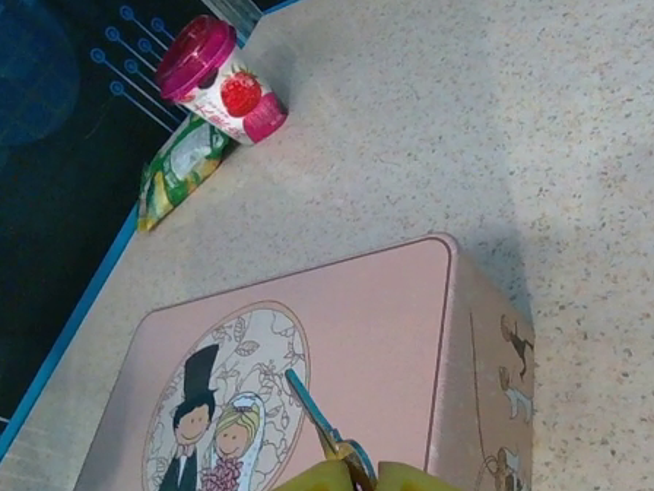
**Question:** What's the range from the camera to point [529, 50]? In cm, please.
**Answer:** 40.8 cm

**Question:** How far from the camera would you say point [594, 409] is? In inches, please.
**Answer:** 9.6 in

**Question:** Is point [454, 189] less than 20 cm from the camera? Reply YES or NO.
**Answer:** NO

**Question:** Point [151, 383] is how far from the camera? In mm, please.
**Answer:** 332 mm

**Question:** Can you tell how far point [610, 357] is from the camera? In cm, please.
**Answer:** 25.3 cm

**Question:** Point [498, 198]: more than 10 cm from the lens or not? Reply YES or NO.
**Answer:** YES

